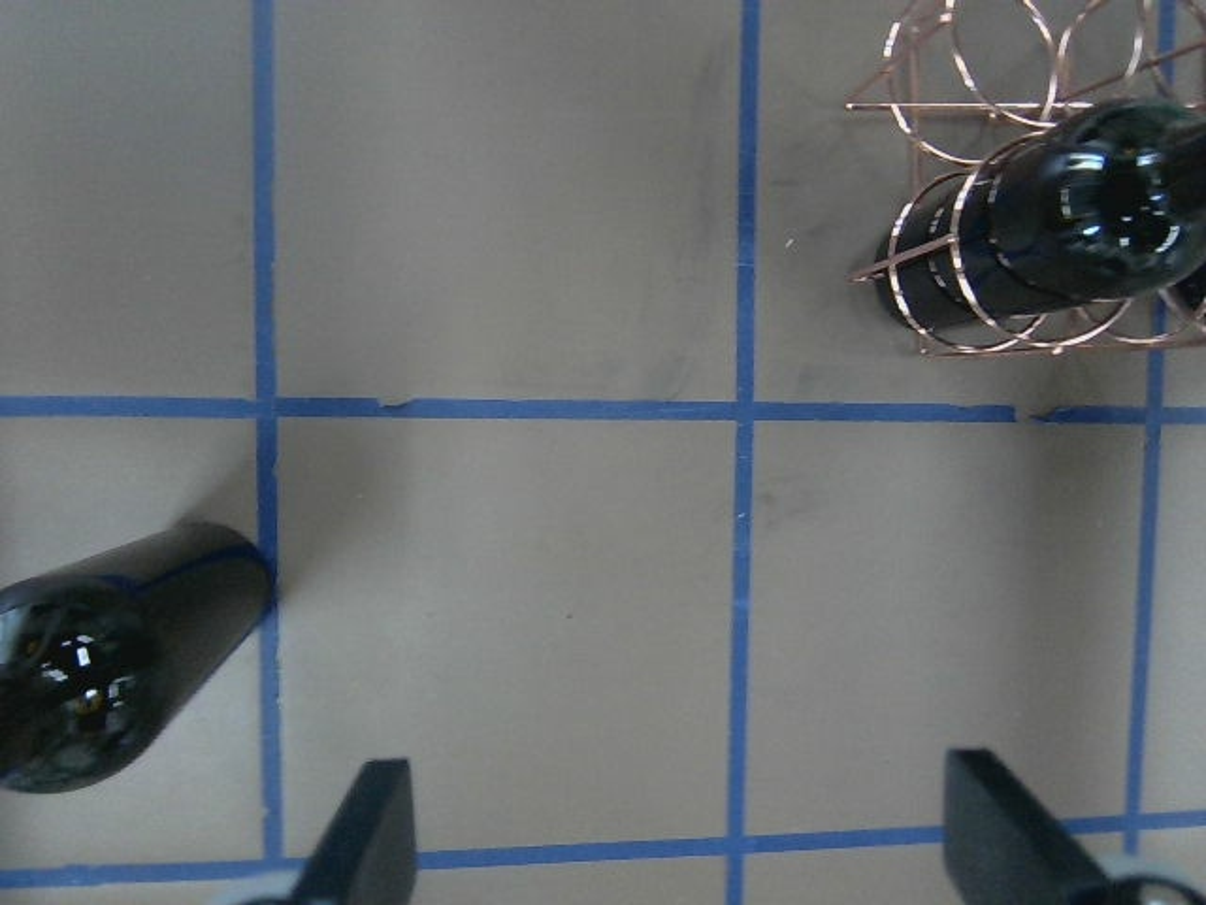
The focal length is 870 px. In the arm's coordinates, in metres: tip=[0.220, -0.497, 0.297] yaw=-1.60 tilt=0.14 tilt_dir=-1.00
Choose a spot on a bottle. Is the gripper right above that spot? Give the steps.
Bottle: at (110, 636)
Going straight down, the gripper lands at: (568, 555)
Offset right in the image ~ -0.160 m
Offset up in the image ~ -0.001 m
Image right, in the arm's axes = (cos(yaw), sin(yaw)) = (cos(-1.60), sin(-1.60)) = (-0.029, -1.000)
Image up, in the arm's axes = (-sin(yaw), cos(yaw)) = (1.000, -0.029)
Move = offset right * image right + offset up * image up = -0.160 * (-0.029, -1.000) + (-0.001) * (1.000, -0.029) = (0.004, 0.160) m
Goal = tip + move = (0.220, -0.497) + (0.004, 0.160) = (0.224, -0.337) m
Length of the move = sqrt(0.004**2 + 0.160**2) = 0.160 m
Lined up (within 0.02 m)? 0.160 >= 0.02, so no
